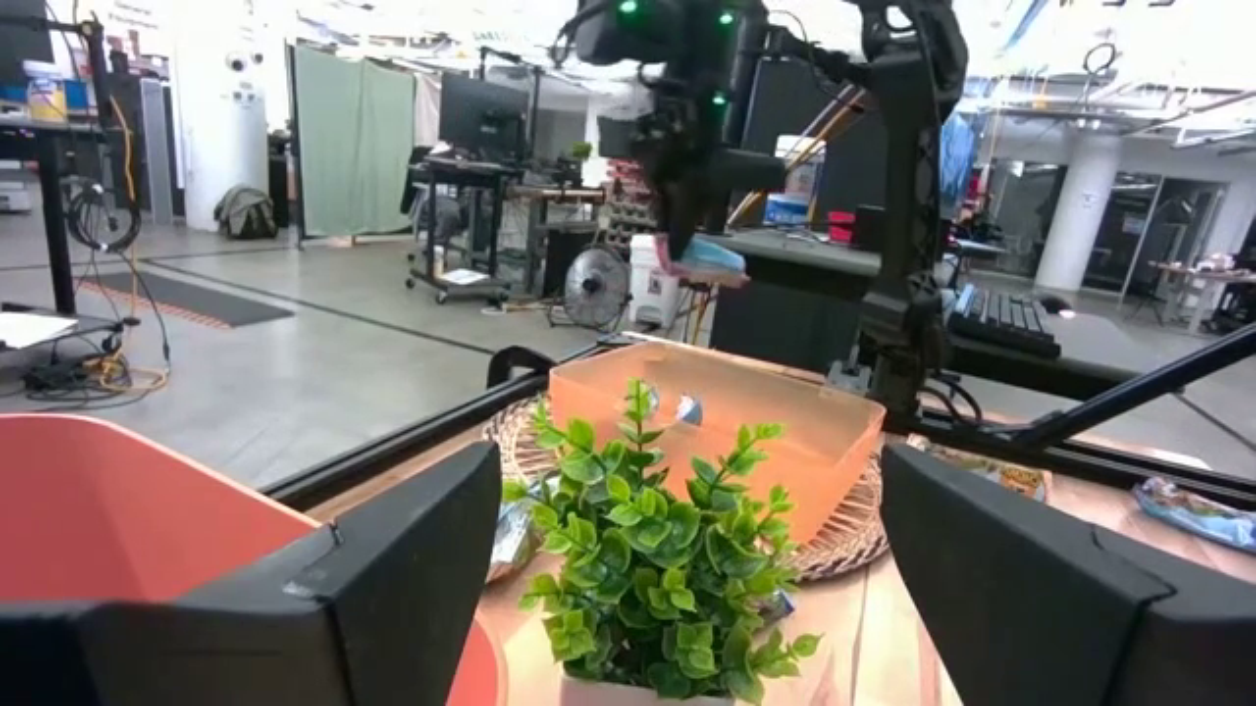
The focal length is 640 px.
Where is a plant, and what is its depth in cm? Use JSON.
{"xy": [670, 577], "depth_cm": 21.6}
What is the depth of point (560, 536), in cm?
22.4
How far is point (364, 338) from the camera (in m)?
3.088
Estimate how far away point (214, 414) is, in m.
2.248
